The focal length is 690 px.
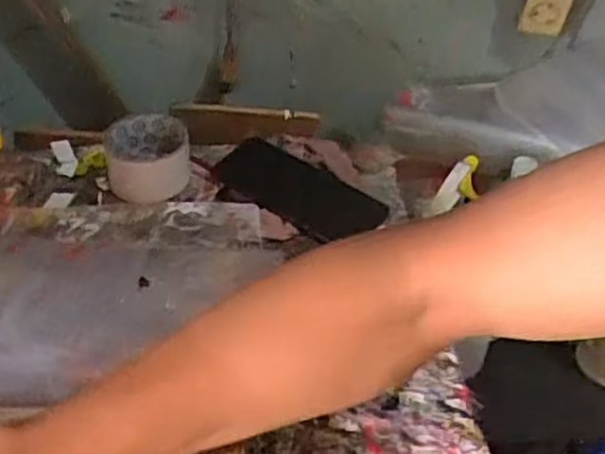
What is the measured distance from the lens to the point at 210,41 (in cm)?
100.5

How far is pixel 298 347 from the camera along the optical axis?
34.3cm

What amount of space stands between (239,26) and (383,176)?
39.3 cm

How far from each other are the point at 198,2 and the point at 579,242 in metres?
0.75

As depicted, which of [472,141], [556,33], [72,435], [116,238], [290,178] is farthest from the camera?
[556,33]

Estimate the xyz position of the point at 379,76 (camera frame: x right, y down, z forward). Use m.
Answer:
(0.117, -0.239, 1.134)

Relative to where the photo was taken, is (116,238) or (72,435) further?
(116,238)

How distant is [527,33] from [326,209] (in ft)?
1.26

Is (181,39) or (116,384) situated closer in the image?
(116,384)

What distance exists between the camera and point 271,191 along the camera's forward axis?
738mm

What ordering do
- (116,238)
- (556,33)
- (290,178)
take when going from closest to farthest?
(116,238)
(290,178)
(556,33)

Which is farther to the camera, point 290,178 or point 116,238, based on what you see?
point 290,178

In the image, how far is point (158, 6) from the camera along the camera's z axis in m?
0.94

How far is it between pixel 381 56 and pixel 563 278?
0.83 metres

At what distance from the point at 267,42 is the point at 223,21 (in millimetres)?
79

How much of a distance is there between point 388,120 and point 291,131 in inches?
7.16

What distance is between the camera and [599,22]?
949 millimetres

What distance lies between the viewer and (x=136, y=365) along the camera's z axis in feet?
1.05

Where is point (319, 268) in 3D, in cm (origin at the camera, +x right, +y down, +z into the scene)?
(0.8, 2.1, 35.7)

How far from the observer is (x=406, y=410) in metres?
0.51

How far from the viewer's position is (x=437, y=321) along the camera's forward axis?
0.35 metres

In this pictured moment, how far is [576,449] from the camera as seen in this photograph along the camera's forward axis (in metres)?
1.03

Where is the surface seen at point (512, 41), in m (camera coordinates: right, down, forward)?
(0.262, -0.238, 0.941)
